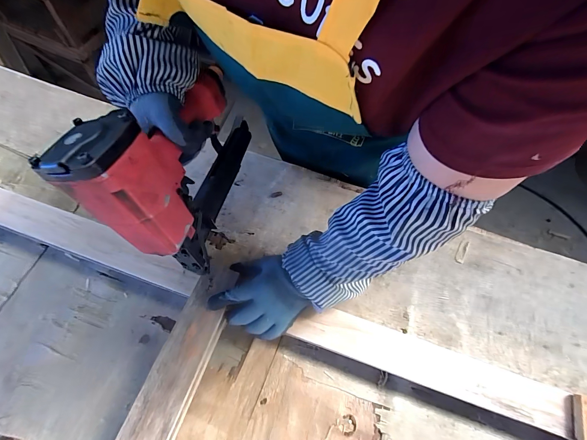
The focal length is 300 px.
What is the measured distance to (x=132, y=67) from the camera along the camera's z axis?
1.092ft

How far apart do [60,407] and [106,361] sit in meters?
0.078

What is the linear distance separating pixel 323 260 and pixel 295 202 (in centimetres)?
21.8

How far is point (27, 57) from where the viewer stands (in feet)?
4.583

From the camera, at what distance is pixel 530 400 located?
1.377 feet

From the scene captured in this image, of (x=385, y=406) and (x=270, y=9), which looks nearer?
(x=270, y=9)

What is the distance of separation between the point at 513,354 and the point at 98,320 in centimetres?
67.6

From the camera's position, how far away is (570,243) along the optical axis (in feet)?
4.143

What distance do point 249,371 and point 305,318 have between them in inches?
4.90

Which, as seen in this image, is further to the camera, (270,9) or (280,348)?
(280,348)

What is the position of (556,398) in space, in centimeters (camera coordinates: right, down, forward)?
(37.2, 25.3, 41.9)

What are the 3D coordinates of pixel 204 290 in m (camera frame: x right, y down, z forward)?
(-0.136, 0.107, 0.453)

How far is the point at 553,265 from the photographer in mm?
563

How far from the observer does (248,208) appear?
576 millimetres

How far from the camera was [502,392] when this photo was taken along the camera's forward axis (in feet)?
1.384

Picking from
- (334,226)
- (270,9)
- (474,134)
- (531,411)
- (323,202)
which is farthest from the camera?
(323,202)

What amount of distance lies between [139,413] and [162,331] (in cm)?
11.9

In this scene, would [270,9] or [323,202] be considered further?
[323,202]

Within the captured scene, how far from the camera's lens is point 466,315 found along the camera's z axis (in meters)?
0.509

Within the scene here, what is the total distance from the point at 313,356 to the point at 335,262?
0.634 feet

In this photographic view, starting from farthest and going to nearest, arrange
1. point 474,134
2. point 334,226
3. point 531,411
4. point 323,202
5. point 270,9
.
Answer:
point 323,202 > point 531,411 > point 334,226 > point 270,9 > point 474,134

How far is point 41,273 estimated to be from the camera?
1.686 ft

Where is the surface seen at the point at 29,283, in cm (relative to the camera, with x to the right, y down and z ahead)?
(-45.3, 10.9, 50.8)
